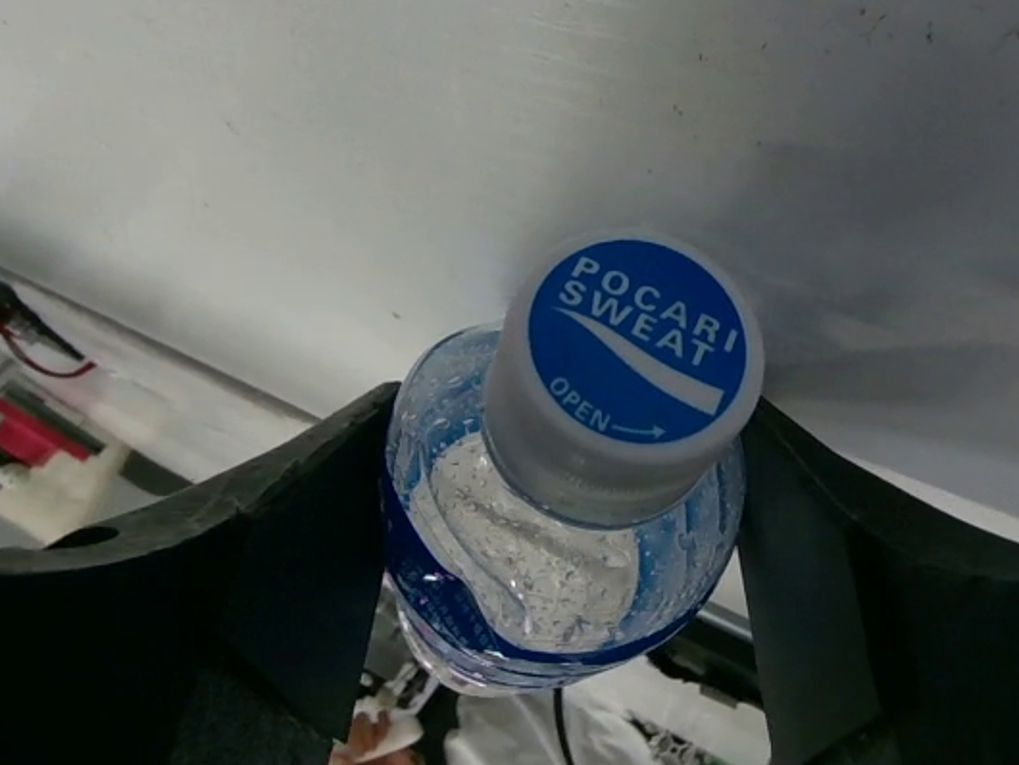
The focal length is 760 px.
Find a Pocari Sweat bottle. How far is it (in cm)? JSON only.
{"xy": [564, 498], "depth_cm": 9.6}
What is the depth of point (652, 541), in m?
0.109
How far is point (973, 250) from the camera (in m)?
0.091
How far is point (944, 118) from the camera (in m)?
0.079
